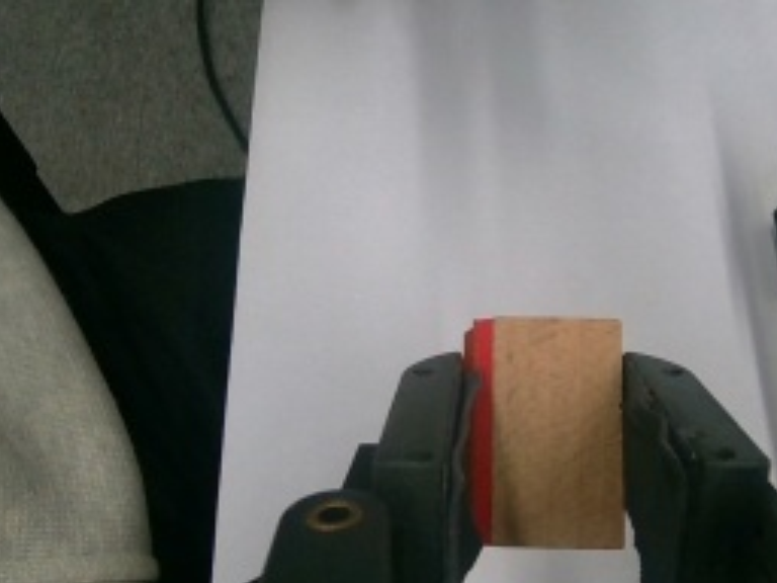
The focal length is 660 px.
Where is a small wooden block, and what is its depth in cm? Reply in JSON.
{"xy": [553, 356], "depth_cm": 8.6}
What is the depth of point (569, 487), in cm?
8.5
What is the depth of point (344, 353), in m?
0.178
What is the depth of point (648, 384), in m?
0.084
